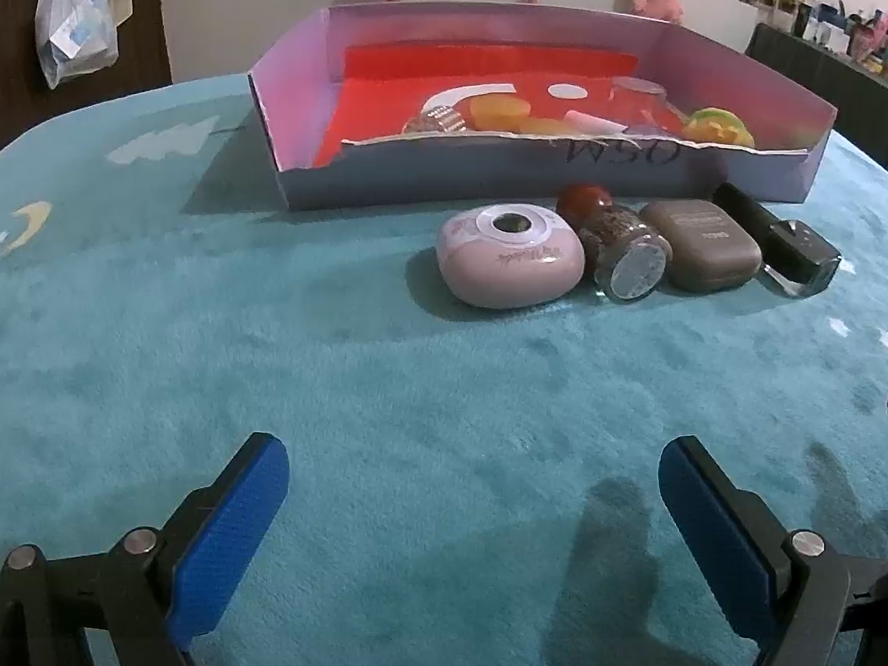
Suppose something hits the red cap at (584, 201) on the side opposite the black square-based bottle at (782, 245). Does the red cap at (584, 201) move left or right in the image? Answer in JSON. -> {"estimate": "right"}
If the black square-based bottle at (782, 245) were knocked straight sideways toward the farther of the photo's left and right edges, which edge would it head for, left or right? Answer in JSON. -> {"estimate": "left"}
